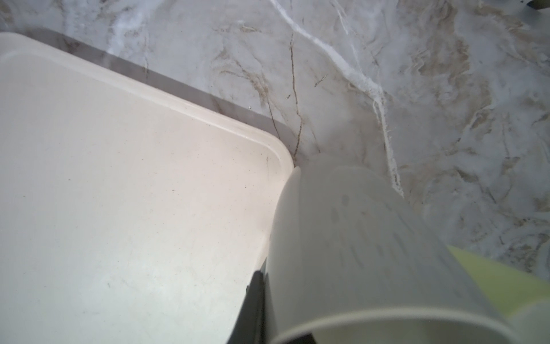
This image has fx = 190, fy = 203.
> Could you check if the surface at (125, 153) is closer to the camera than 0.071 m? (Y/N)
N.
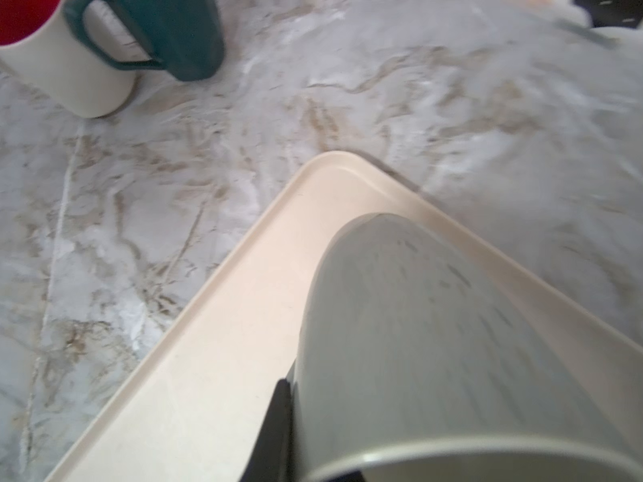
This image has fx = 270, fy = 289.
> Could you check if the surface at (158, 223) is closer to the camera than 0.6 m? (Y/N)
Y.
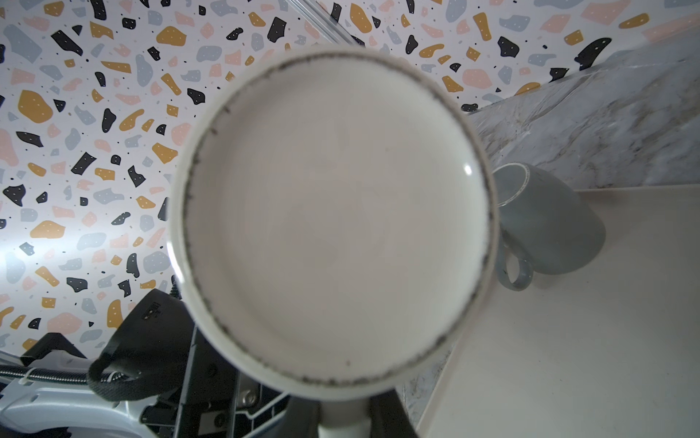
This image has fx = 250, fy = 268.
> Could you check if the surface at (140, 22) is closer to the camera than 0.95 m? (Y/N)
Y.
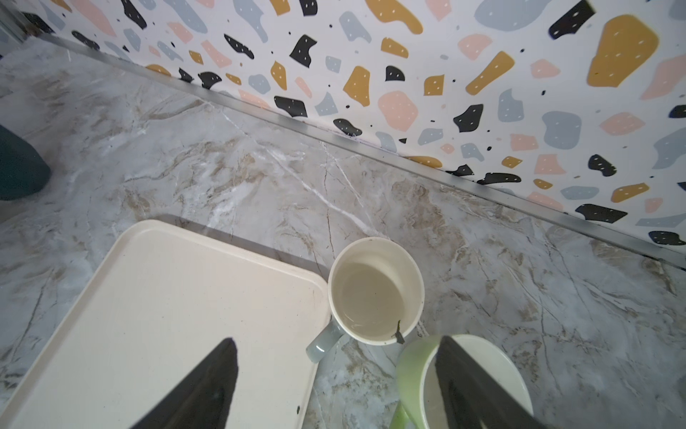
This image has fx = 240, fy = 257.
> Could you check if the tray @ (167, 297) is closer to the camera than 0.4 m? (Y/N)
Y.
